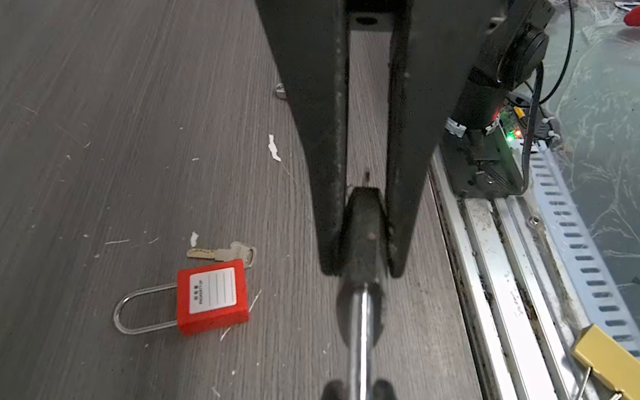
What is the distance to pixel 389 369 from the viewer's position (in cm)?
27.6

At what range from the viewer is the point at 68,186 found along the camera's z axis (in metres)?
0.35

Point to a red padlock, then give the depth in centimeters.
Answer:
[213,296], 28.1 centimeters

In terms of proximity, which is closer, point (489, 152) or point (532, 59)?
point (532, 59)

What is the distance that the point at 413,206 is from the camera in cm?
10.2

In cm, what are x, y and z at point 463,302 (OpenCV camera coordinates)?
(12.2, 8.0, 32.3)

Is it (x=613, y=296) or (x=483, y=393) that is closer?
(x=483, y=393)

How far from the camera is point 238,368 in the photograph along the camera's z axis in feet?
0.90

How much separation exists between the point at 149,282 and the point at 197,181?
0.09 metres

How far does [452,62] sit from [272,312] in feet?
0.80

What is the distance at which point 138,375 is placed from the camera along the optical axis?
0.887 feet

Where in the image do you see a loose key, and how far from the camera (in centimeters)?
[222, 253], 32.2 centimeters

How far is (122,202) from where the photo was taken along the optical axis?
347mm

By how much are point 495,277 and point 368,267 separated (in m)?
0.26

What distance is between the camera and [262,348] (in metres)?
0.28

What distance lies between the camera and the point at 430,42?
0.278 ft

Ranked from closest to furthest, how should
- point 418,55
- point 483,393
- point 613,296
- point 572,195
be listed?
point 418,55
point 483,393
point 613,296
point 572,195

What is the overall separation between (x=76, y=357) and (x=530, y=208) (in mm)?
374

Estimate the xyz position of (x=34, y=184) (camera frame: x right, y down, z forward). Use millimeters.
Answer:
(-239, -14, 355)
